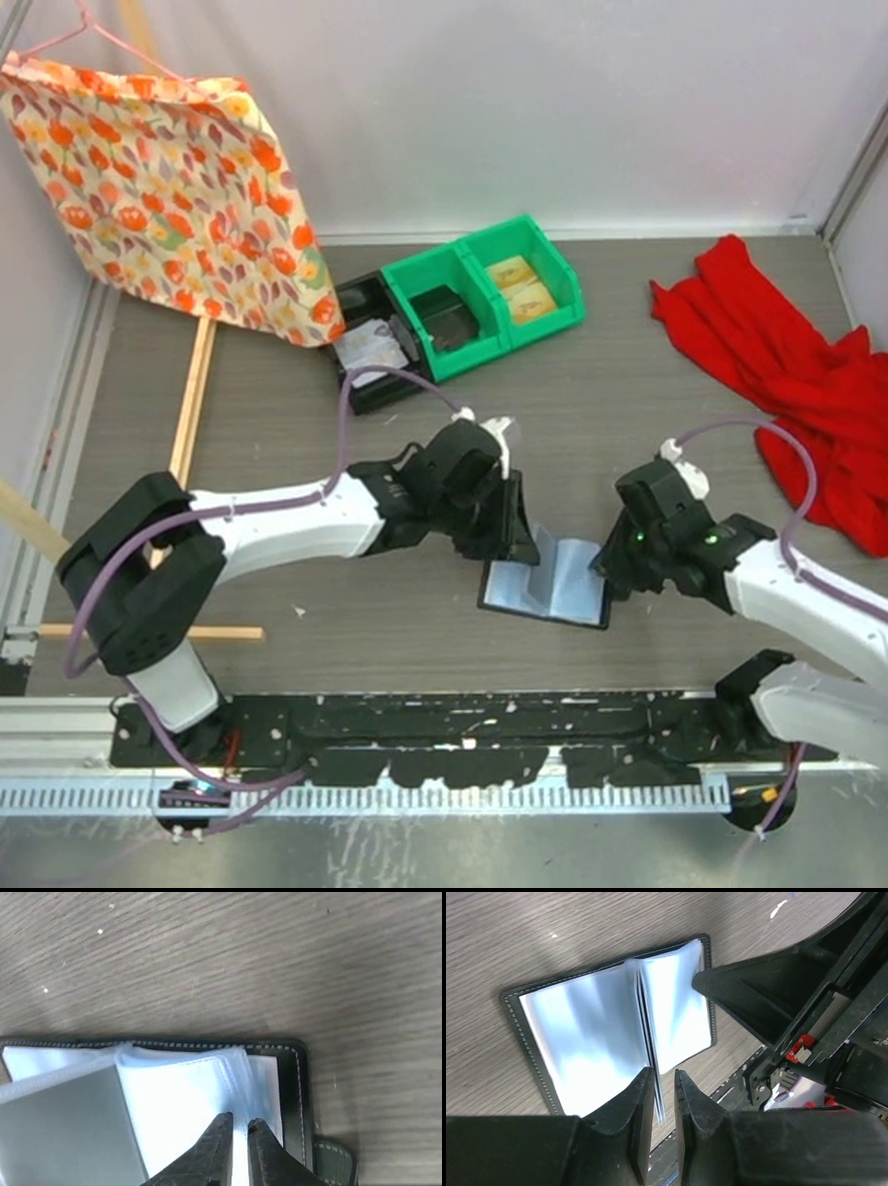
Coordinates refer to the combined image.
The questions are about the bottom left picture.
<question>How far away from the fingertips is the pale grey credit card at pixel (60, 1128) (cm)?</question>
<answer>7 centimetres</answer>
